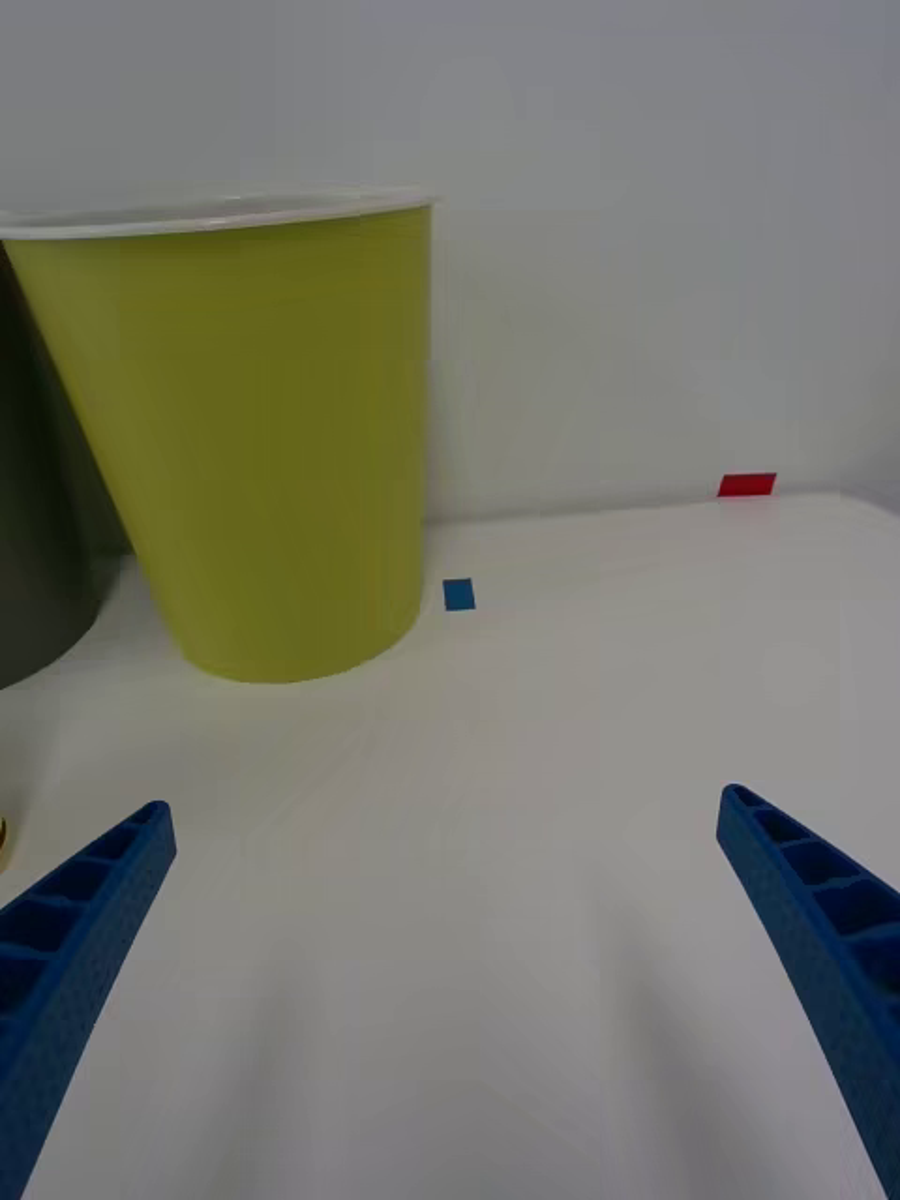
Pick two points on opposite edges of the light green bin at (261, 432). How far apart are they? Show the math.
Physical size ≈ 28.2 cm
Edge pixels: (215, 202), (241, 679)
Size in the image = √((241 − 215)² + (679 − 202)²) = 478 px
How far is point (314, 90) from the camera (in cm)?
40.7
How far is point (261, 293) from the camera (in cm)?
28.7
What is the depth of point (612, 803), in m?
0.324
